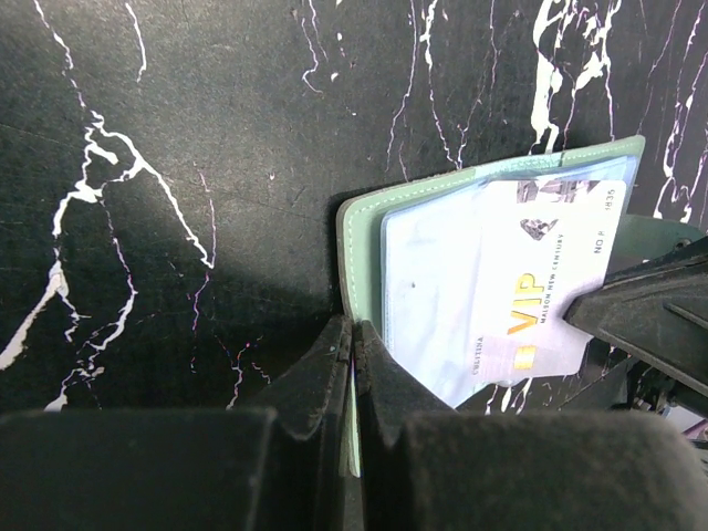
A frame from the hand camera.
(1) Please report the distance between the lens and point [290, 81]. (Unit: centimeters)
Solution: 11.3
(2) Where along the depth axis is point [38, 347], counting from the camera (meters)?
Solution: 0.099
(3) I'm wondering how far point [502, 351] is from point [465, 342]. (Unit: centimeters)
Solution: 2.2
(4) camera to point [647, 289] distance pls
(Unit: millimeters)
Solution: 179
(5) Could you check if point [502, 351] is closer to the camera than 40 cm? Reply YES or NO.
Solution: YES
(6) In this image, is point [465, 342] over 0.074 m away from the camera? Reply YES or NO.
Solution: YES
